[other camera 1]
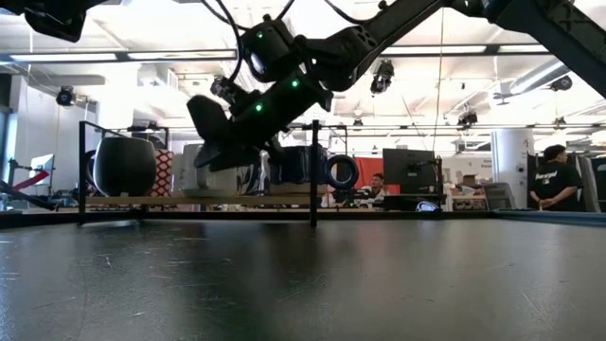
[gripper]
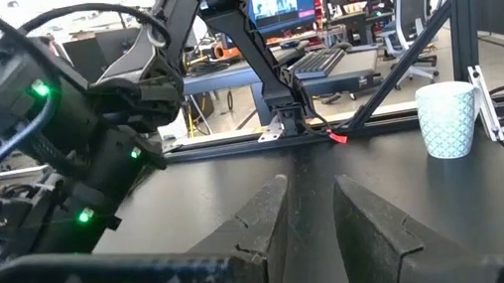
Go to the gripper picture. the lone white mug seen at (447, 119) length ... 4.9 inches
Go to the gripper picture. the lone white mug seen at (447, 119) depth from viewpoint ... 18.8 inches
